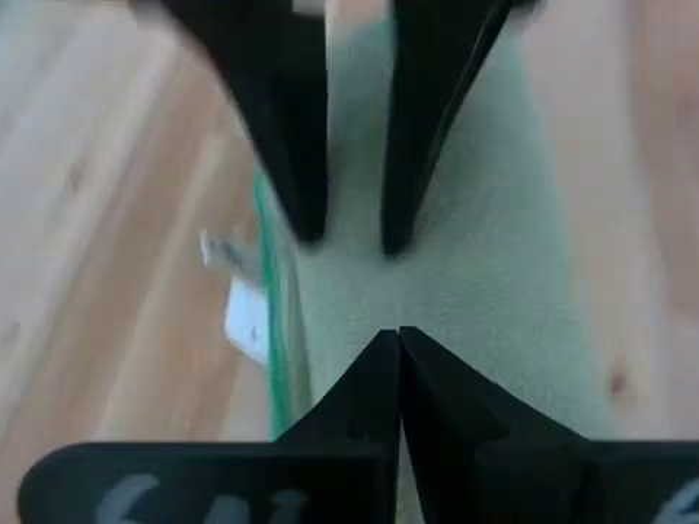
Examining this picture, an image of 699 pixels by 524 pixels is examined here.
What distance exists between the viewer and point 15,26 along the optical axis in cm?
27.4

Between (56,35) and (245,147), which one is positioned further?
(56,35)

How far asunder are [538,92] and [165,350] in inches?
7.12

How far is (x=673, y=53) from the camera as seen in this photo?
0.662 feet

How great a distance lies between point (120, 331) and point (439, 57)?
0.14 m

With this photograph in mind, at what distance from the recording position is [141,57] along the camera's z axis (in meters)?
0.24

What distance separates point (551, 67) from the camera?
206 millimetres

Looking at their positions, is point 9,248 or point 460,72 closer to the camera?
point 460,72

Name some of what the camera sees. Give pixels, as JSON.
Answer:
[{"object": "roll", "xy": [465, 315]}]

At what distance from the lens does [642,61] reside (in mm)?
202

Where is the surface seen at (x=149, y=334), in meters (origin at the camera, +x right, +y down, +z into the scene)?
(-0.071, 0.026, 0.167)

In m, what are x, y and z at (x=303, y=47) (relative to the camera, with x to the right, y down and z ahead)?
(-0.011, -0.051, 0.113)

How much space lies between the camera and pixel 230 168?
0.659 ft

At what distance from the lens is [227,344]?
162mm

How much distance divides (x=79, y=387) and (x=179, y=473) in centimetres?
15.1

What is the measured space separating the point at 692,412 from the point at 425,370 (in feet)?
0.34

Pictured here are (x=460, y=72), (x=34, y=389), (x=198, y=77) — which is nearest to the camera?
(x=460, y=72)

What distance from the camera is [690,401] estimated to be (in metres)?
0.14
